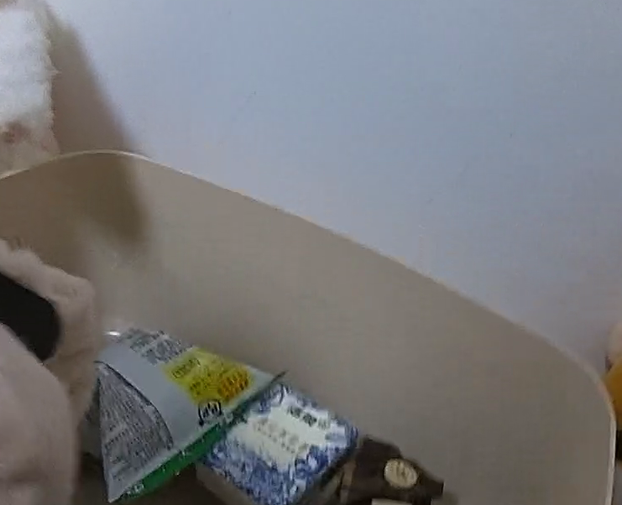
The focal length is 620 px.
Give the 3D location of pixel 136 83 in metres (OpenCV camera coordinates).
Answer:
(-0.095, -0.093, 0.320)

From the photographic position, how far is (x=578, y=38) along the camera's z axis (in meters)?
0.229

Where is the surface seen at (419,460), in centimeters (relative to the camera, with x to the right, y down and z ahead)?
(5.4, 10.5, 29.8)

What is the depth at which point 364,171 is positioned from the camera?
292 mm

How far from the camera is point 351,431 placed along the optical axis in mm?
286

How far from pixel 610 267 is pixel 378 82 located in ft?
0.441

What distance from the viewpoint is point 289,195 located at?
1.022ft

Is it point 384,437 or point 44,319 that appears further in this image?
point 384,437

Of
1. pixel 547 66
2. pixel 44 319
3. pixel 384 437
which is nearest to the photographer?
pixel 44 319

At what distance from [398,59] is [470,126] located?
4.3 centimetres

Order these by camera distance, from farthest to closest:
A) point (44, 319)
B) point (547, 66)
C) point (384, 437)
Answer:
point (384, 437)
point (547, 66)
point (44, 319)

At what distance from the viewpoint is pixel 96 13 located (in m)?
0.314

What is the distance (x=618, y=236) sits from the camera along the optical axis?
0.253 metres

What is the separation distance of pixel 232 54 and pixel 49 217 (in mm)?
126

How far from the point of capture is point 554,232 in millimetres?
265

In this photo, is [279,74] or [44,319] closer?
[44,319]

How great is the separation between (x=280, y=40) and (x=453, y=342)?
162 mm

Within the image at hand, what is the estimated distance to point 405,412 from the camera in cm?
29.6

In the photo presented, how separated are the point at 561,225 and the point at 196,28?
7.89 inches

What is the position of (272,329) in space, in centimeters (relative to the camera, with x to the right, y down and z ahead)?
(-2.0, 3.9, 31.7)

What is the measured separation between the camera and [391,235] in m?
0.299

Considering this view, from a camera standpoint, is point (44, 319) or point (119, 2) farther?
point (119, 2)

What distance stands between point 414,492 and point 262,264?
0.431 ft
